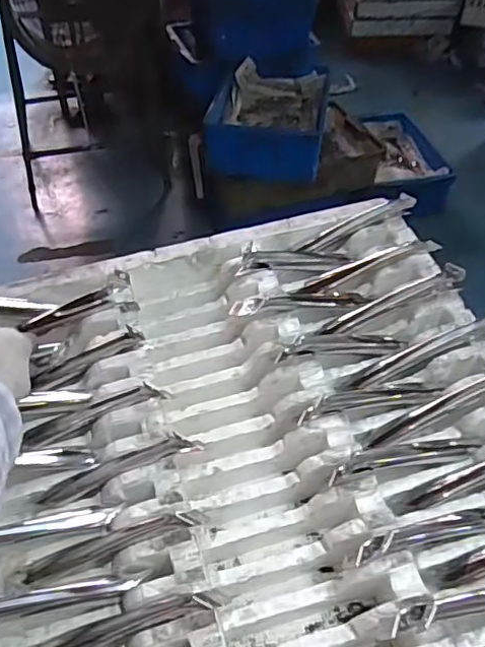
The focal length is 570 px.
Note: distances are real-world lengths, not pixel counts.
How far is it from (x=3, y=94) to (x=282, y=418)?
240.8cm

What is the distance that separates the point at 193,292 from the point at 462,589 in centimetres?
42.3

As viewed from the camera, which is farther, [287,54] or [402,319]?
[287,54]

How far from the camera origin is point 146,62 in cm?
218.3

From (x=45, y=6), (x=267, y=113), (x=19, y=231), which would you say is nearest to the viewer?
(x=267, y=113)

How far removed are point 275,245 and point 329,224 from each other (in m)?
0.071

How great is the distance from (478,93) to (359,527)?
2599mm

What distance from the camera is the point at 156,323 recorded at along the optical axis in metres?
0.667

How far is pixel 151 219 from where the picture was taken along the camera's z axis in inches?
84.11

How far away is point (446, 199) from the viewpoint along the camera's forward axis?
206.2 centimetres

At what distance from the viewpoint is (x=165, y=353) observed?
25.07 inches

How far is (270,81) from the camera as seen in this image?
191.0cm

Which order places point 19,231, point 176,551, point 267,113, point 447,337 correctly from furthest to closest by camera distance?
point 19,231 → point 267,113 → point 447,337 → point 176,551

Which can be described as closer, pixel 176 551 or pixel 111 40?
pixel 176 551

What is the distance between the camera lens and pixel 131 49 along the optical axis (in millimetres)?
2130

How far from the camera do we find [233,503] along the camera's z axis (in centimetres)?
52.2

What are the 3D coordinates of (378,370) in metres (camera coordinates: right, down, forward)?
(0.146, 0.051, 0.620)

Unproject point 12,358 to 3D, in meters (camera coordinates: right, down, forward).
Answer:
(-0.217, 0.033, 0.534)

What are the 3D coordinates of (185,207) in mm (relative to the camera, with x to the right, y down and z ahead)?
(-212, -423, 2142)

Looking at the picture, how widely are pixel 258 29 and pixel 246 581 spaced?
1752 mm

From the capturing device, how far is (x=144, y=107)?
7.457 feet

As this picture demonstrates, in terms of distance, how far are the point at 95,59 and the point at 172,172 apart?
0.468 meters

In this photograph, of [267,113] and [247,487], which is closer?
[247,487]
